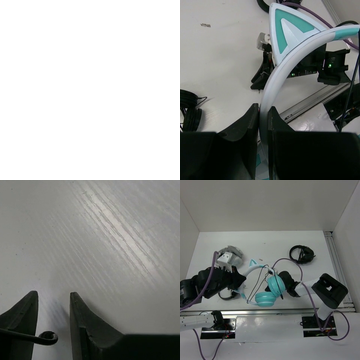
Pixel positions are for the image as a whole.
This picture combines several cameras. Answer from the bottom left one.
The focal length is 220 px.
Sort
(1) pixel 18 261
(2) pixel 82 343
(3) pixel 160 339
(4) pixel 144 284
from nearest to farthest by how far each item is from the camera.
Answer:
1. (3) pixel 160 339
2. (2) pixel 82 343
3. (4) pixel 144 284
4. (1) pixel 18 261

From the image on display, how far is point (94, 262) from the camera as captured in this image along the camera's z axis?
0.522 ft

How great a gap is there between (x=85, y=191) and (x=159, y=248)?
0.069 meters

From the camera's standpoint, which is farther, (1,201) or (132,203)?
(1,201)

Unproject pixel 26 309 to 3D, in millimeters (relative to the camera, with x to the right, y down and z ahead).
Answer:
(-31, 19, 104)

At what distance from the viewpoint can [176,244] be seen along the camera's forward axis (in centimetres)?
14.6

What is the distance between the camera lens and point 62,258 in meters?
0.166

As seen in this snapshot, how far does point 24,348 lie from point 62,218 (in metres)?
0.107

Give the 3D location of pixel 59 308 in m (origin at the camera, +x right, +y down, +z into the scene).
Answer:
(-0.023, 0.028, 0.163)

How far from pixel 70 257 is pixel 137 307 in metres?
0.058

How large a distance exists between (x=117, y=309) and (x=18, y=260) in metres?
0.088

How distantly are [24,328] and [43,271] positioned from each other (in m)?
0.081

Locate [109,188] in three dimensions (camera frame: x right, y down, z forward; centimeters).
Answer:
(1.4, -5.9, 16.2)

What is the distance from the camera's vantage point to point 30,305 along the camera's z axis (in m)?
0.112

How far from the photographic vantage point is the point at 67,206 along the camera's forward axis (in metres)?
0.170

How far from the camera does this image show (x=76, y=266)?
163mm

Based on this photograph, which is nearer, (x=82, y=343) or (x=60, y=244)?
(x=82, y=343)

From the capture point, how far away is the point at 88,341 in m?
0.070

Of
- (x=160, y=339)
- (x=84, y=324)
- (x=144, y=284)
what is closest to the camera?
(x=160, y=339)

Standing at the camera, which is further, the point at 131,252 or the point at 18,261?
the point at 18,261

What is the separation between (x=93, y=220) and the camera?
0.163 metres

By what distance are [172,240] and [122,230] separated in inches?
1.29

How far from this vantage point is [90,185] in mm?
167
